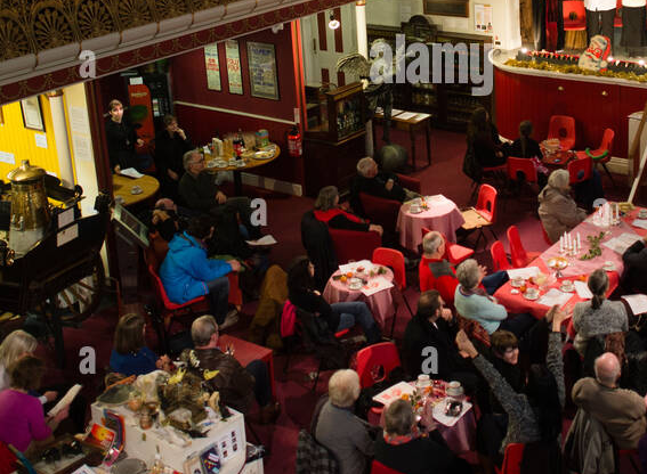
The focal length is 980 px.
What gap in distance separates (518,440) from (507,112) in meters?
9.04

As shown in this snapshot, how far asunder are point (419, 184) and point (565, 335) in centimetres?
473

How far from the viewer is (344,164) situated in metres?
13.7

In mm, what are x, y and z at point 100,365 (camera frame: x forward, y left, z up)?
(10214, 2162, -1236)

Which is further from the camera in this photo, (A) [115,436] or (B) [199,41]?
(B) [199,41]

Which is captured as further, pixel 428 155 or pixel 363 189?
pixel 428 155

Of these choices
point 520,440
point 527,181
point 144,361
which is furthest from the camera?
point 527,181

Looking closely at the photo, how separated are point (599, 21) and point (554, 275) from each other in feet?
22.9

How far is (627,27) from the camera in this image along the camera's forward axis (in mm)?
14167

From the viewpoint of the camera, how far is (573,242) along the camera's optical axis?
9513 millimetres

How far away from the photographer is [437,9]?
16.5 metres

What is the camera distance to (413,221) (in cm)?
1101

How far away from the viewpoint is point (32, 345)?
25.7 feet

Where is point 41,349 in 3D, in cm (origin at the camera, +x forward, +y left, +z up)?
(1067, 286, -112)

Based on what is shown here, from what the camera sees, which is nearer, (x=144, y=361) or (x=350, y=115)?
(x=144, y=361)

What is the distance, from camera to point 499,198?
13026 mm

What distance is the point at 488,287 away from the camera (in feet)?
29.7

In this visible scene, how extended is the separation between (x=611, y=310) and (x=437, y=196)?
4.38m

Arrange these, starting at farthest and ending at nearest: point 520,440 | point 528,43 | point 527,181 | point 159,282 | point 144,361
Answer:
point 528,43, point 527,181, point 159,282, point 144,361, point 520,440

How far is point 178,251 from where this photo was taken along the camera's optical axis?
9.67 metres

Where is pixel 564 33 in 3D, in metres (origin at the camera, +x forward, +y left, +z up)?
(15.21, -3.85, 3.24)

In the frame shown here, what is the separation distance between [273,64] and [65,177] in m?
3.33

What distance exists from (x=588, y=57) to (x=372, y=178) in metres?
4.52
